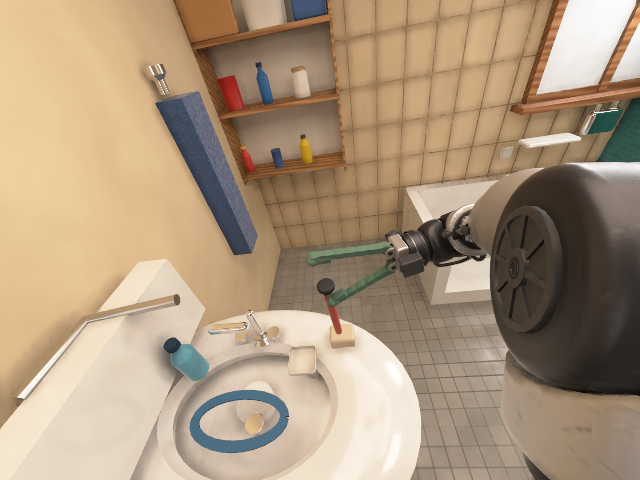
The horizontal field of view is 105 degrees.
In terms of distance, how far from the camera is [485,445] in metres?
1.224

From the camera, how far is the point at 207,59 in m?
1.521

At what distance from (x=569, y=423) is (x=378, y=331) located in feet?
5.903

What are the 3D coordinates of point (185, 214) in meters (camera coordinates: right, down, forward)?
(-0.626, -0.119, 1.145)

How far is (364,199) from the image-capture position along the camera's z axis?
2260 millimetres

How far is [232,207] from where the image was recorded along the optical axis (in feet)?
4.482

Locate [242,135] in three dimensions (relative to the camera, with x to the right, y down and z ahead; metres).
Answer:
(-0.586, -0.790, 1.859)

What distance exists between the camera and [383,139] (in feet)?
6.293

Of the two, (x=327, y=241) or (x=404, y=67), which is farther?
(x=327, y=241)

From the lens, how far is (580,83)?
5.366 feet

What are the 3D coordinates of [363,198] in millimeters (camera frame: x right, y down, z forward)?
(399, -380, 2253)

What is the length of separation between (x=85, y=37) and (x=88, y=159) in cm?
39.3

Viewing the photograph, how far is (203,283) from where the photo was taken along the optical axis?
1.223 m

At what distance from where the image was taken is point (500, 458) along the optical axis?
118.1 cm

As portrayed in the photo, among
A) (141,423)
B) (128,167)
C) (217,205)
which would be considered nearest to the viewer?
(141,423)

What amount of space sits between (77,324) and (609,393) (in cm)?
88.6

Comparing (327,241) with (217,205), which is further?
(327,241)

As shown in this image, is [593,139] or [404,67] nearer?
[404,67]

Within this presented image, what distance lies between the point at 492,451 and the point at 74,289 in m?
1.834

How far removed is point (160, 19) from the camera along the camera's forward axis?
1124 mm

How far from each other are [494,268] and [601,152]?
9.442 feet

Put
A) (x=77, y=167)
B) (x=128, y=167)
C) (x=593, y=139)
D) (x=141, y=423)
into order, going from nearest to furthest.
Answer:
(x=141, y=423), (x=77, y=167), (x=128, y=167), (x=593, y=139)

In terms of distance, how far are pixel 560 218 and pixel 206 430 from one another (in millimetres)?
1030
